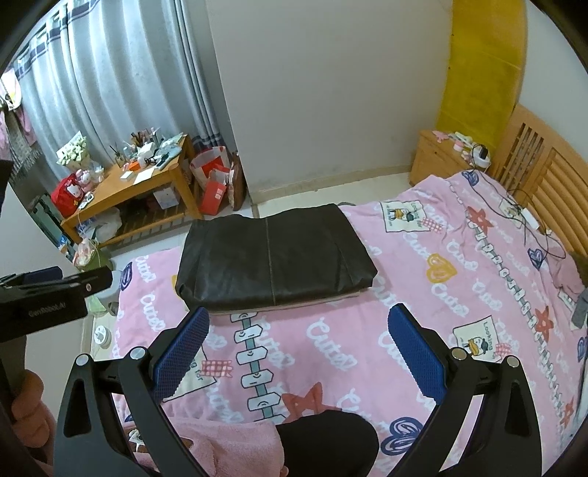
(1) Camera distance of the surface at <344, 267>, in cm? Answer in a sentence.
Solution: The range from the camera to the surface at <344, 267> is 56.7 cm.
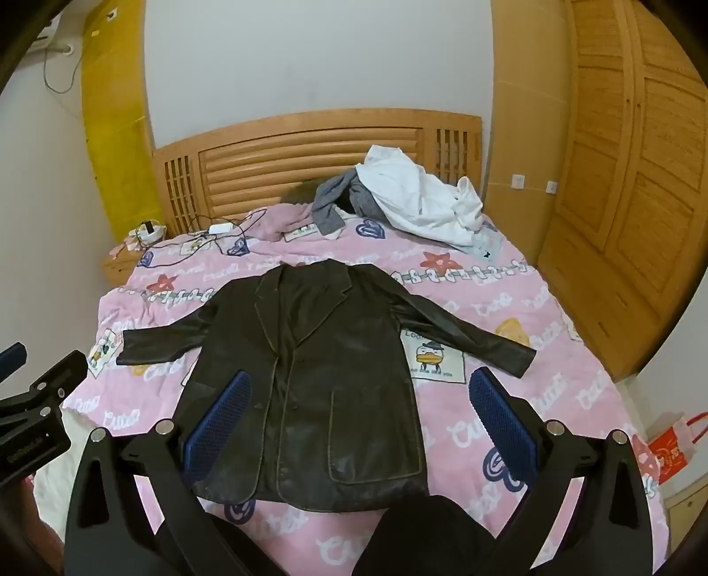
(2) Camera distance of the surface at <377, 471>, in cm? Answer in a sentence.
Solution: The range from the camera to the surface at <377, 471> is 41.5 cm.
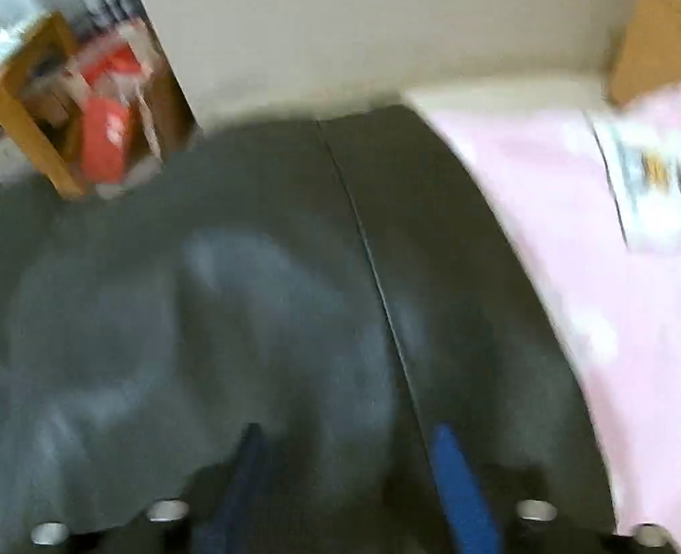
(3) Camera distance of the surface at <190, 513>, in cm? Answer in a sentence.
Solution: The range from the camera to the surface at <190, 513> is 6.9 cm.
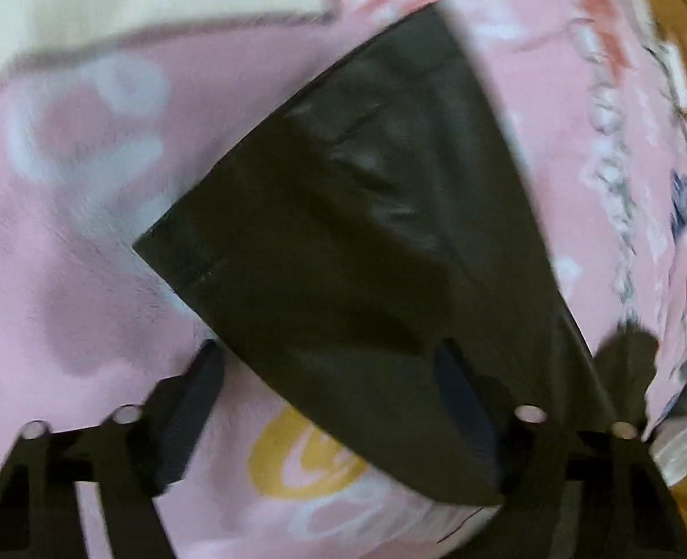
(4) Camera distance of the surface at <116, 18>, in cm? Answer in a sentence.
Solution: The range from the camera to the surface at <116, 18> is 7.1 cm.
